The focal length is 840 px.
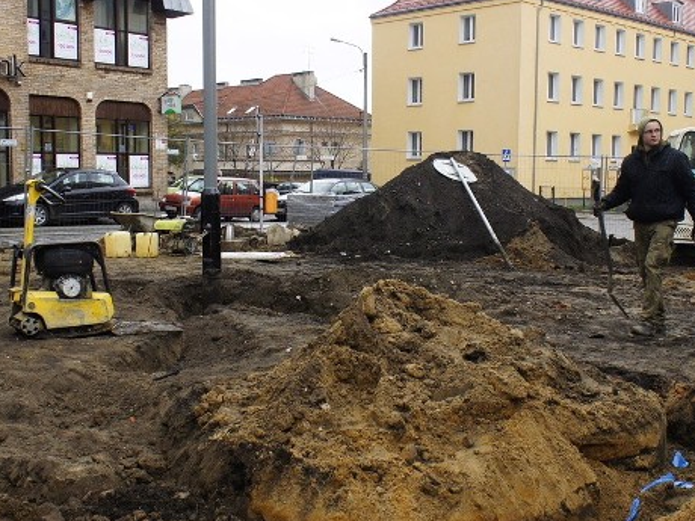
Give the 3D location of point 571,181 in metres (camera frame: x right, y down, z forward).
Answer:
(10.29, -3.60, 38.22)

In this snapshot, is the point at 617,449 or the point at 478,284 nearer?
the point at 617,449

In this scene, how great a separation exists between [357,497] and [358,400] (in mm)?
899

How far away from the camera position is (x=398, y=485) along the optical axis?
431 cm

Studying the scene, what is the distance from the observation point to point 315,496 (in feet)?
14.2

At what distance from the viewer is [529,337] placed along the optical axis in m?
6.14

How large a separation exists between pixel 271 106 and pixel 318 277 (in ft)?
170

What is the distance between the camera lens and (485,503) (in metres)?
4.35

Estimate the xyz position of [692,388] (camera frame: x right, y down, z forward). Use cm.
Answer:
(253, 94, 611)

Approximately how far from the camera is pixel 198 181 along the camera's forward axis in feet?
89.2

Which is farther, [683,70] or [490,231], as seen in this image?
[683,70]

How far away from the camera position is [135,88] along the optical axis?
2913 centimetres

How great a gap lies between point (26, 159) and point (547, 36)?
27277mm

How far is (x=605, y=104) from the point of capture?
148 ft

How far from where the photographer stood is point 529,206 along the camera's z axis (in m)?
16.7

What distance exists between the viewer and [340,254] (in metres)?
15.9

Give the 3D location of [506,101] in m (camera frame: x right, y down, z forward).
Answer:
(7.85, -7.80, 41.09)

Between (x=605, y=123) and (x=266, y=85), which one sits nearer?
(x=605, y=123)

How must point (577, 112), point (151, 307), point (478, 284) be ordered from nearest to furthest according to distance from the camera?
point (151, 307) < point (478, 284) < point (577, 112)

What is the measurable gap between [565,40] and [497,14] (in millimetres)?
4161

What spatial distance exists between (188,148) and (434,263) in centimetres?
976

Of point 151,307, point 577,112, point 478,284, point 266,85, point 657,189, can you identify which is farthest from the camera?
point 266,85

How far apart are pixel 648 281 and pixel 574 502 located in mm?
4406
